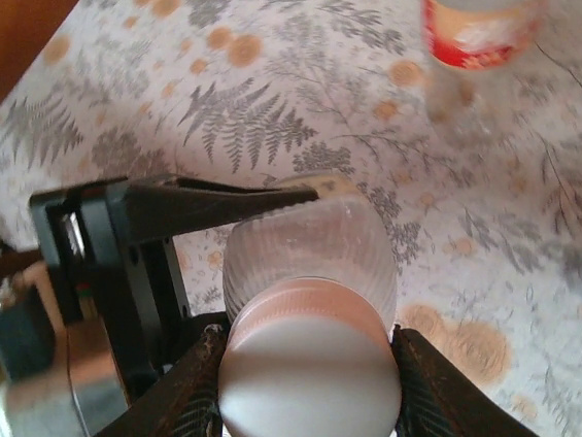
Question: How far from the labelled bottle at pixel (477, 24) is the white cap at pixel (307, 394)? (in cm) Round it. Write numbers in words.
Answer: Nineteen centimetres.

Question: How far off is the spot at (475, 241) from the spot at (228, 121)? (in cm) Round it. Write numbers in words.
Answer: Twenty-six centimetres.

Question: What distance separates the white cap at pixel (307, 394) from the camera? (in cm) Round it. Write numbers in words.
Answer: Eight centimetres.

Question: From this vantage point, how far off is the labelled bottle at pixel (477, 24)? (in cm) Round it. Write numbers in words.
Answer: Nineteen centimetres.

